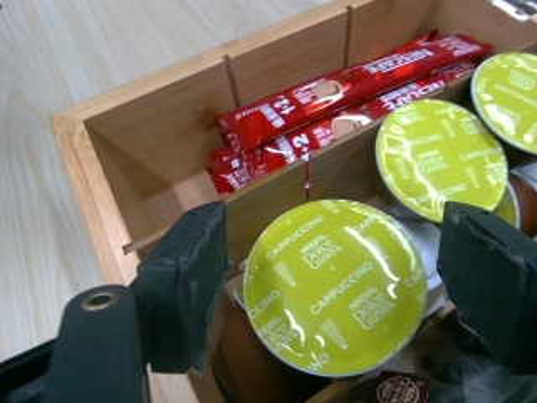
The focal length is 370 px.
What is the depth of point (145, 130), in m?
0.172
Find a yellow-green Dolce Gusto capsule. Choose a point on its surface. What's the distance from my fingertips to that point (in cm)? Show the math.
Where the fingertips would meet: pixel (330, 229), depth: about 11.2 cm
Yellow-green Dolce Gusto capsule: pixel (334, 289), depth: about 10.2 cm
Ahead = object depth - fingertip depth = 10.2 - 11.2 = -1.0 cm
Right of the fingertips: about 0.1 cm
Down from the fingertips: about 1.6 cm
Straight-line distance = sqrt(ahead^2 + right^2 + down^2) = sqrt((-1.0)^2 + 0.1^2 + 1.6^2) = 1.9 cm
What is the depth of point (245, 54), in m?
0.171
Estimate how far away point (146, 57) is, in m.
0.286
